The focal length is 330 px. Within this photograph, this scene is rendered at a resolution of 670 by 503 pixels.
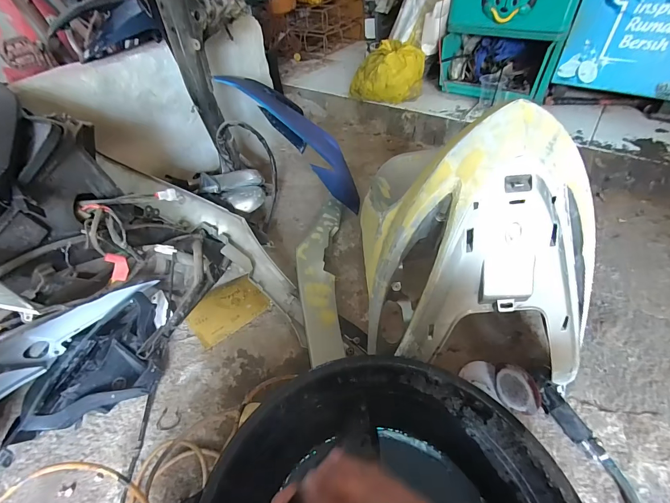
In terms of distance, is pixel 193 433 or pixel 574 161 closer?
pixel 574 161

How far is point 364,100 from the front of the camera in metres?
1.34

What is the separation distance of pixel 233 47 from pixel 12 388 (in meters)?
1.00

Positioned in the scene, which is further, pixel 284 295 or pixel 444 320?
pixel 284 295

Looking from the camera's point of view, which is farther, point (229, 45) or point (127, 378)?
point (229, 45)

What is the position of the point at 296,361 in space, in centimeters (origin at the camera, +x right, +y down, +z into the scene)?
(-8.5, 24.3, 72.9)

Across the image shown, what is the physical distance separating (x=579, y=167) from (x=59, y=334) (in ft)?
3.35

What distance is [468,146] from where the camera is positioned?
16.55 inches

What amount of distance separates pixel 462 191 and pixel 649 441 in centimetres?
57.5

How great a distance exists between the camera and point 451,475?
20.36 inches

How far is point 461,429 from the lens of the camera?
19.09 inches

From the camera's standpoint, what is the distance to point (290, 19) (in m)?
1.87

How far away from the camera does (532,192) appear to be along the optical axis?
0.42 metres

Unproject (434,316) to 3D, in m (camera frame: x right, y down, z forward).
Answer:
(0.150, 0.097, 0.495)

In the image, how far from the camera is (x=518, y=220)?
431mm

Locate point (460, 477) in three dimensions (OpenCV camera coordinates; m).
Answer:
(0.195, 0.350, 0.510)

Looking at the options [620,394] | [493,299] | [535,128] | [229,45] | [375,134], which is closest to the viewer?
[535,128]

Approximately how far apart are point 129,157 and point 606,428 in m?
1.24

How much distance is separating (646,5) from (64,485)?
70.19 inches

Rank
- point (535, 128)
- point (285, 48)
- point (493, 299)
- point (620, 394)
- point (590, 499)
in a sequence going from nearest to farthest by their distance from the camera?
point (535, 128) < point (493, 299) < point (590, 499) < point (620, 394) < point (285, 48)

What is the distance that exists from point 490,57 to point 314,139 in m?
0.85

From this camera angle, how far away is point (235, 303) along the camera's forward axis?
828 mm

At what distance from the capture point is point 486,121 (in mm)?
411
